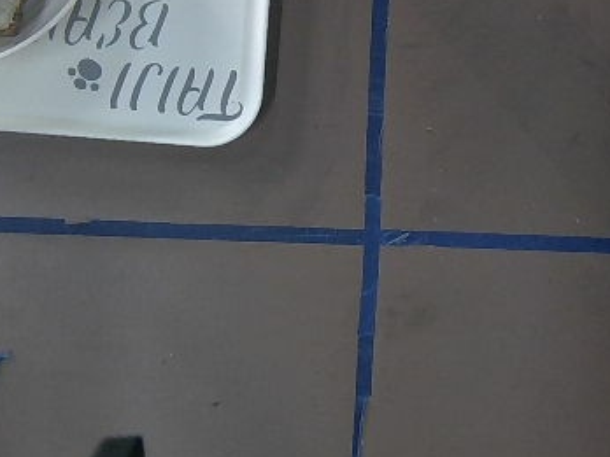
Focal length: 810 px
How far off is the surface at (35, 298) from whoever took this picture? Use m.
0.511 meters
The surface at (35, 298) from the surface at (214, 207), distance? Use m.
0.123 meters
How far from the surface at (169, 83) is the surface at (498, 253)? Use m.
0.230 meters
How far do you reckon the surface at (498, 118) is from the surface at (290, 424)? Use m.
0.233 meters
what depth is the surface at (498, 253) at
Use m.
0.507 meters
Report the depth value at the surface at (398, 212). Use m.
0.504 meters
